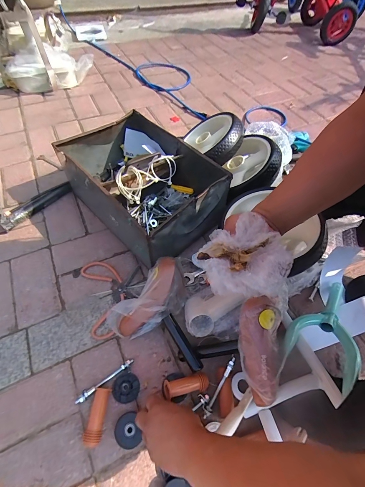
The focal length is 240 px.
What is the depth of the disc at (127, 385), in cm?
47.5
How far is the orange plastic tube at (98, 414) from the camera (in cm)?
45.1
